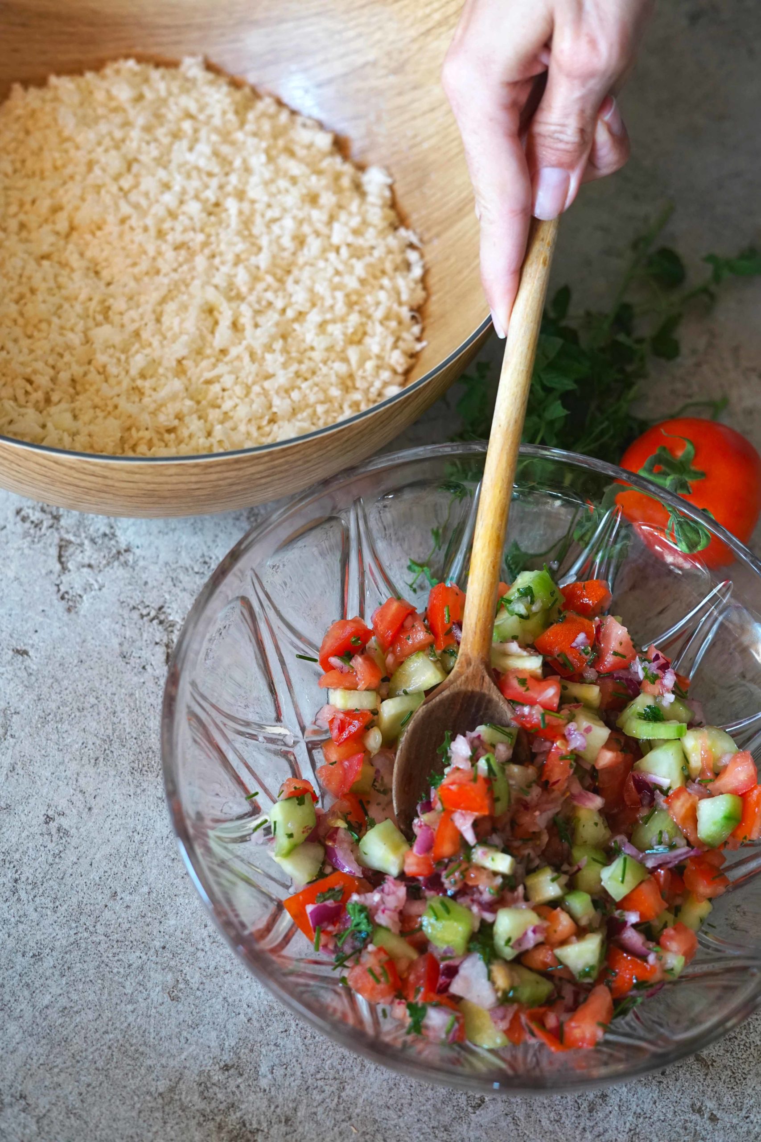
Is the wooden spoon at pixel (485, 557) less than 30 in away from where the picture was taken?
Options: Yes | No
Yes
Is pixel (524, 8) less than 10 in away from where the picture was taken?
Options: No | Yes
No
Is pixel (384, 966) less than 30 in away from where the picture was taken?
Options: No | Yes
Yes
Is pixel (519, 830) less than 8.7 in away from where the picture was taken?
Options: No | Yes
No
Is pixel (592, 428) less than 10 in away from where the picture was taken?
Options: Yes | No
No
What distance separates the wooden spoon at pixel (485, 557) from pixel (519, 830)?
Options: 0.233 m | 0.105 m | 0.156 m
0.105 m
